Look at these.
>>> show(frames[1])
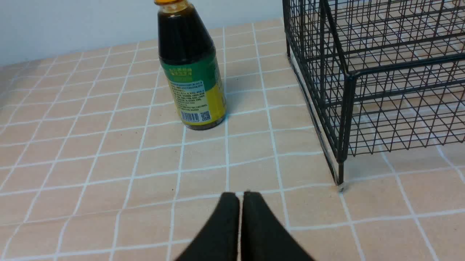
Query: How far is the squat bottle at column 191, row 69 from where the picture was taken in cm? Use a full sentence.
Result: The range from the camera to the squat bottle at column 191, row 69 is 30.5 cm.
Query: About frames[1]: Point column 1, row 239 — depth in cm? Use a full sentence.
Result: The estimated depth of point column 1, row 239 from the camera is 29.1 cm.
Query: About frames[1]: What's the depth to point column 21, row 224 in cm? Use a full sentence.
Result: The camera sees point column 21, row 224 at a depth of 30.1 cm.
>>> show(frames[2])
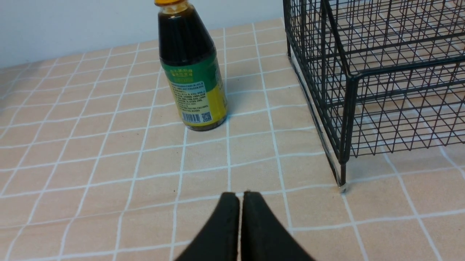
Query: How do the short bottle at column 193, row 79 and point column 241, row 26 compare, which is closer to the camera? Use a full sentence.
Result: Of point column 241, row 26 and the short bottle at column 193, row 79, the one nearer the lens is the short bottle at column 193, row 79.
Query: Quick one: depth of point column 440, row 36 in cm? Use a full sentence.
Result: The distance from the camera to point column 440, row 36 is 42.7 cm.
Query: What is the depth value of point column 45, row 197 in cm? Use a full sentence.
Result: Relative to the camera, point column 45, row 197 sits at a depth of 32.6 cm.
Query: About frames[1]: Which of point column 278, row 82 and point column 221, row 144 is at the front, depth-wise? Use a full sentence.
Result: Checking point column 278, row 82 against point column 221, row 144, the one with less depth is point column 221, row 144.
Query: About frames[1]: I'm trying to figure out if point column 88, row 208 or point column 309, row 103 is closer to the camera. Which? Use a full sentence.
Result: Looking at point column 88, row 208 and point column 309, row 103, the camera sits closer to point column 88, row 208.
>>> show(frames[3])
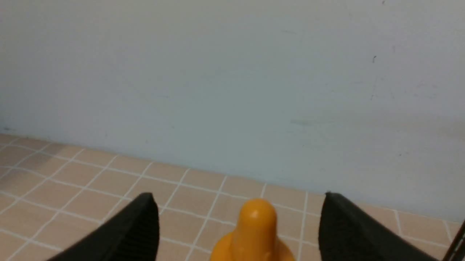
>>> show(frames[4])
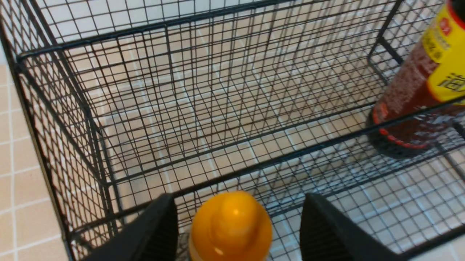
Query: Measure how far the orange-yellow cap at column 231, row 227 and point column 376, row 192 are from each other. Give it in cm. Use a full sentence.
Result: Between the orange-yellow cap at column 231, row 227 and point column 376, row 192, the distance is 28.9 cm.
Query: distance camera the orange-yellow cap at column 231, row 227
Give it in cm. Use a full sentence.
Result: The orange-yellow cap at column 231, row 227 sits 10.4 cm from the camera.
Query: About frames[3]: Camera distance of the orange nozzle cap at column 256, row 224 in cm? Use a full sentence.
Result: The z-distance from the camera to the orange nozzle cap at column 256, row 224 is 9.5 cm.
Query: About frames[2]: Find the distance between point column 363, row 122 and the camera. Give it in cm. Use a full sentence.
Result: The z-distance from the camera to point column 363, row 122 is 33.6 cm.
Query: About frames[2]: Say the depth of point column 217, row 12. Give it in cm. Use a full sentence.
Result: The depth of point column 217, row 12 is 54.1 cm.
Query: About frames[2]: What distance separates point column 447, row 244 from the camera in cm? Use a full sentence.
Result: The photo places point column 447, row 244 at a depth of 23.5 cm.
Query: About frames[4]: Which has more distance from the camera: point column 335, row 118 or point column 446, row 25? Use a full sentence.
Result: Checking point column 446, row 25 against point column 335, row 118, the farther from the camera turns out to be point column 335, row 118.
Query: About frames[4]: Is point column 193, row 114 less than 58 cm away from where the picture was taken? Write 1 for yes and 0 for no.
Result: 1
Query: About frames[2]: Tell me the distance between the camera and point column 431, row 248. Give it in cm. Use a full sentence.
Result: The distance from the camera to point column 431, row 248 comes out to 23.4 cm.
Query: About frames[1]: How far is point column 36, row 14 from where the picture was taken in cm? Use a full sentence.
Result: Point column 36, row 14 has a depth from the camera of 51.6 cm.
